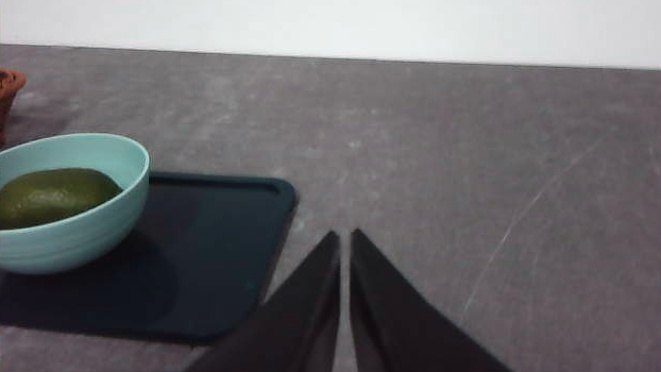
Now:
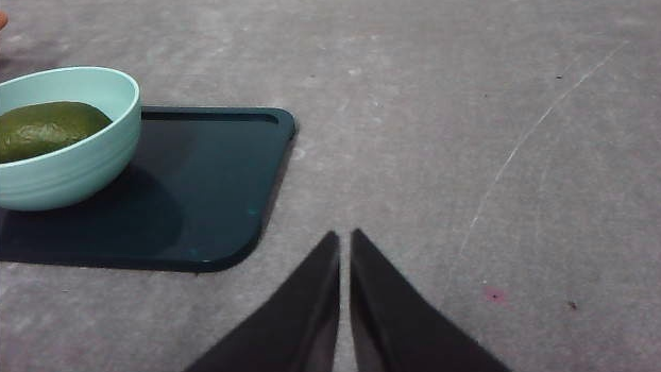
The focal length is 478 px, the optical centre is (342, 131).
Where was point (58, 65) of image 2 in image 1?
[68, 125]
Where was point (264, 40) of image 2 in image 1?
[268, 109]
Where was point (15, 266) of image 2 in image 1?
[12, 331]
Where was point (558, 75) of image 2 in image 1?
[550, 158]
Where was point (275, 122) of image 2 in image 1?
[276, 193]
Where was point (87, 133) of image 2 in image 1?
[97, 200]
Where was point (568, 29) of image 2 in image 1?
[558, 112]
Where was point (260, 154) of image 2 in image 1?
[260, 225]
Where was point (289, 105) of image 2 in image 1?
[290, 175]
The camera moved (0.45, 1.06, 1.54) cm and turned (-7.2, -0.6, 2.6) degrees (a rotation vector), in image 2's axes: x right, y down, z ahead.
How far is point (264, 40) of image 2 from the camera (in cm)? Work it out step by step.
Same point in image 1: (268, 109)
Lens distortion: small
With the camera's turn undone = (268, 109) rotated by (7.2, 0.6, -2.6) degrees = (270, 52)
Shift in y = 52 - 40 = 12 px
Pixels from centre = 52 - 131 = -79 px
Depth = (focal length * move down - pixels from centre * move ahead) / shift = (478 * 1.06 - (-79) * 1.54) / 12 = (506.68 - (-121.66)) / 12 = 628.34 / 12 = 52.4 cm
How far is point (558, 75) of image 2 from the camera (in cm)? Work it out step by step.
Same point in image 1: (550, 158)
Lens distortion: small
With the camera's turn undone = (550, 158) rotated by (7.2, 0.6, -2.6) degrees = (556, 88)
Shift in y = 88 - 75 = 13 px
Pixels from centre = 88 - 131 = -43 px
Depth = (focal length * move down - pixels from centre * move ahead) / shift = (478 * 1.06 - (-43) * 1.54) / 13 = (506.68 - (-66.22)) / 13 = 572.9 / 13 = 44.1 cm
